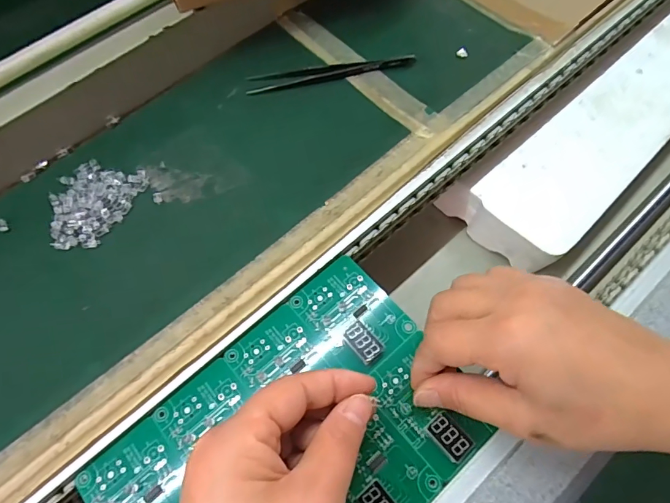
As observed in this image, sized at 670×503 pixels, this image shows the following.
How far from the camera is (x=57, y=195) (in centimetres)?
30.6

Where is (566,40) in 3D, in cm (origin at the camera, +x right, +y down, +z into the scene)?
(18.7, -17.1, 35.0)

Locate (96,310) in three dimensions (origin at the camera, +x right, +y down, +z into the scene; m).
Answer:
(-0.149, 0.037, 0.269)

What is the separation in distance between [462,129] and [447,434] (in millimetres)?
212

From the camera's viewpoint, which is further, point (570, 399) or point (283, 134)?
point (283, 134)

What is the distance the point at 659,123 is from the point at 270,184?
35.3 centimetres

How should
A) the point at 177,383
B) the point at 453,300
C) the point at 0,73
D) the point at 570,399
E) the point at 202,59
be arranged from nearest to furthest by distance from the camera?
the point at 570,399 < the point at 453,300 < the point at 177,383 < the point at 202,59 < the point at 0,73

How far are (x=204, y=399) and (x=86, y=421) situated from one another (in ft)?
0.21

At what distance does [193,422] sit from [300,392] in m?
0.10

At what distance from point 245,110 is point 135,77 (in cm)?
8.6

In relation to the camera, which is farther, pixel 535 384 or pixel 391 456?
pixel 391 456

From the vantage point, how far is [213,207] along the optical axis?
0.987 feet

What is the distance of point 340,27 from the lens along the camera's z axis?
0.37 m

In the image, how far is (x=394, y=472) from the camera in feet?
0.78

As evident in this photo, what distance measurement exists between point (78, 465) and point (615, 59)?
0.55 metres

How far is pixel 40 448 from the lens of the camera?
0.780ft

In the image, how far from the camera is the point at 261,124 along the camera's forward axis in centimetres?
32.6

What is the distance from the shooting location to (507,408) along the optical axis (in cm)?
20.7

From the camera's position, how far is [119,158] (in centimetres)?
32.0

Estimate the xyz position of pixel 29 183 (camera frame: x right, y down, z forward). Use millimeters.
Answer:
(-225, -50, 317)

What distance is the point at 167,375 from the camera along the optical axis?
0.832 feet

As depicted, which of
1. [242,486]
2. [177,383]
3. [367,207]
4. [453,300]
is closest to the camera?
[242,486]

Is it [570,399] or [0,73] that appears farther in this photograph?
[0,73]
